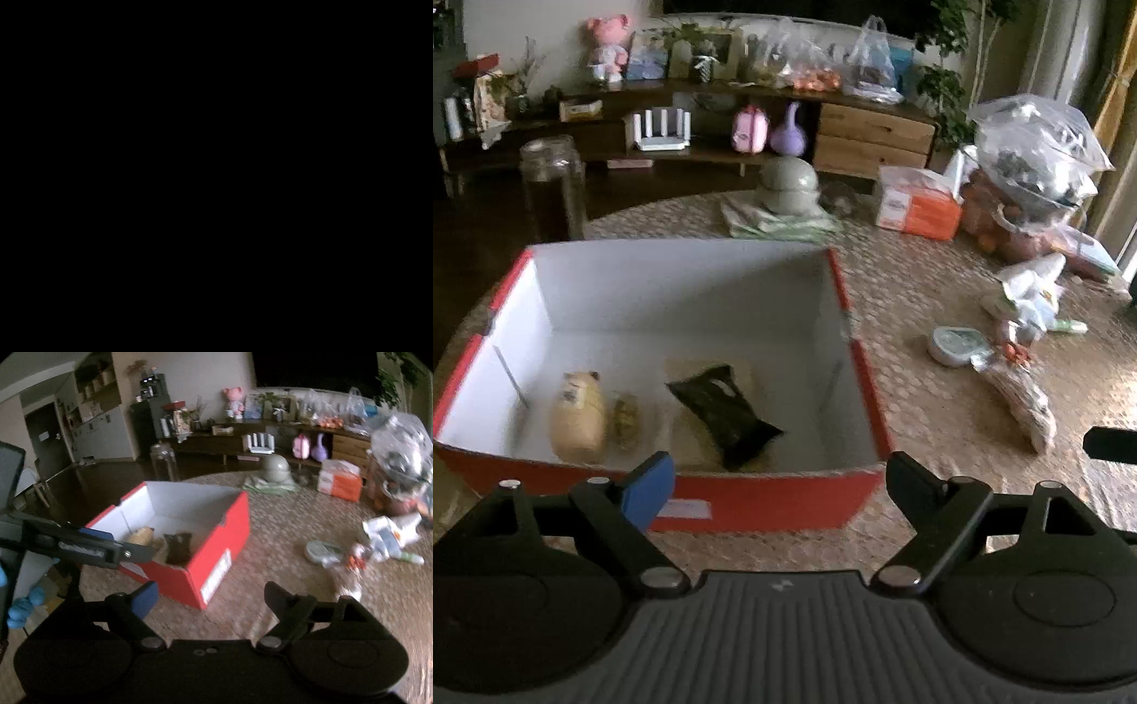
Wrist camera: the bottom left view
Depth-wise, which is further back, the box at column 190, row 580 or the surface at column 276, row 428?
surface at column 276, row 428
Estimate how far from the lens the surface at column 159, row 397 is. Measure in m.
2.1
What is the distance between the round pale container at column 322, row 551 and the surface at column 103, row 485, measured point to point? Measure in m.
2.8
Work out how far the round pale container at column 322, row 551 is from the camera's viewpoint. Measure in m.
0.3
Guess how far the surface at column 352, row 408 is from the lens. Measure in m.
1.1
What is the Euclidean distance between the box at column 190, row 580 and the surface at column 352, row 408? Measure in m.
1.9
Would the surface at column 103, row 485 be more than 1 m from the camera in this shot? Return a boolean.
true
